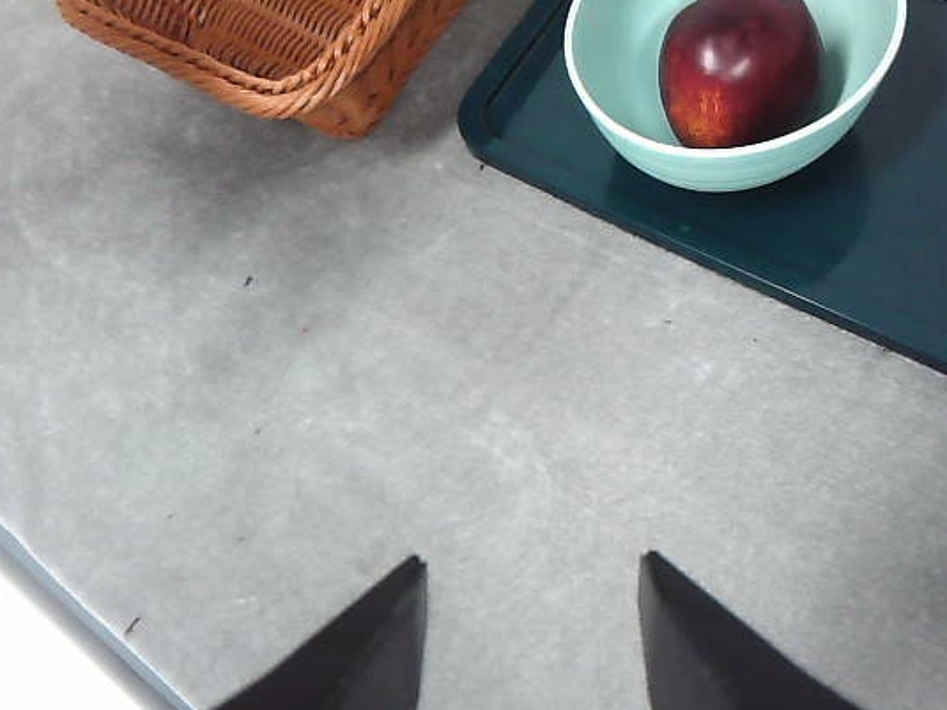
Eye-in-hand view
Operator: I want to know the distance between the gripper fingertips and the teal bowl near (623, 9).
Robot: approx. 27.6 cm
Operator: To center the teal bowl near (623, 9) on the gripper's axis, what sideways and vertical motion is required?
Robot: 3.8 cm right; 9.8 cm up
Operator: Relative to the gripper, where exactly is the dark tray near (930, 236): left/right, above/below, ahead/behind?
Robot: 15.0 cm right; 1.7 cm up; 19.6 cm forward
